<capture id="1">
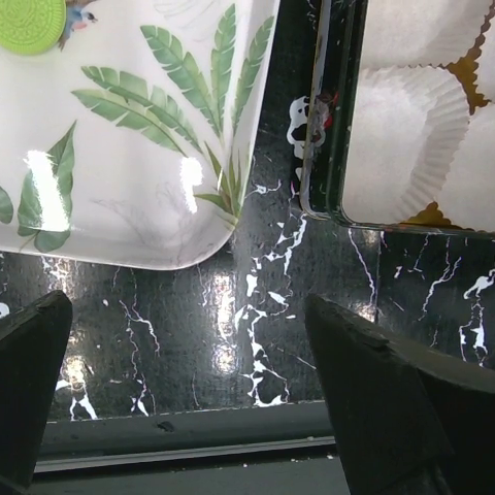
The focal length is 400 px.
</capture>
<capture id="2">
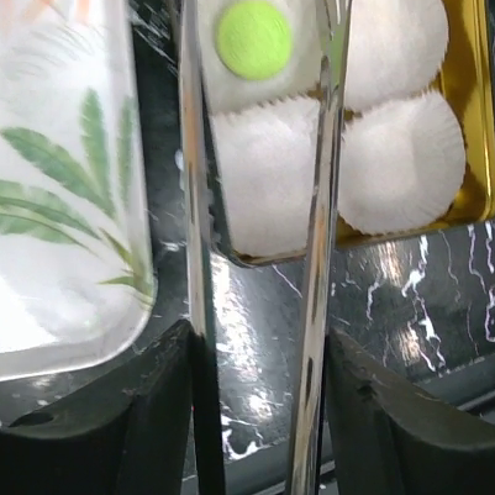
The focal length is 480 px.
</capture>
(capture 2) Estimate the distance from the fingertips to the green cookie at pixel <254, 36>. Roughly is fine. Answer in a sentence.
The separation between the fingertips and the green cookie at pixel <254, 36> measures 20 centimetres.
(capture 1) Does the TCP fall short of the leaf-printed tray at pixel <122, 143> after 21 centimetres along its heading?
no
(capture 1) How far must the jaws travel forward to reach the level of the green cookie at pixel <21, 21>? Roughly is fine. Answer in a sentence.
The green cookie at pixel <21, 21> lies ahead of the gripper tips, along the gripper axis, by 14 centimetres.
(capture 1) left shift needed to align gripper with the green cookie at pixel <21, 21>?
yes
